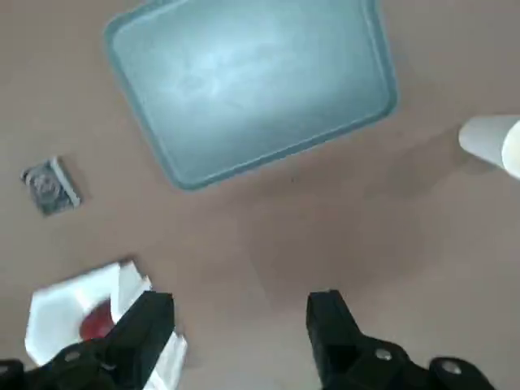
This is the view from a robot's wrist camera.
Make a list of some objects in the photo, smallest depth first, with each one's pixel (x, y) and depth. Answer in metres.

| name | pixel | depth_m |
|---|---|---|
| white paper cup | [495, 140] | 0.376 |
| blue plastic tray | [218, 89] | 0.439 |
| red round object | [98, 322] | 0.494 |
| white container | [58, 311] | 0.508 |

